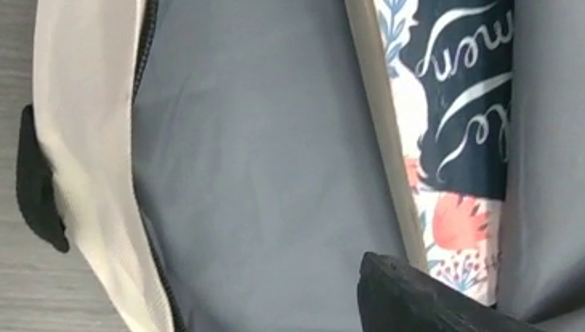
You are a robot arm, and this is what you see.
The distance between the camera and pixel (164, 79) comes out to 26.3 centimeters.
The distance separating pixel (164, 79) and pixel (250, 186) is roughly 5.8 centimeters.
Pixel (508, 263) appears at a camera distance of 30.2 centimeters.
Pixel (294, 64) is at a depth of 28.3 centimeters.
The depth of pixel (582, 246) is 28.7 centimeters.
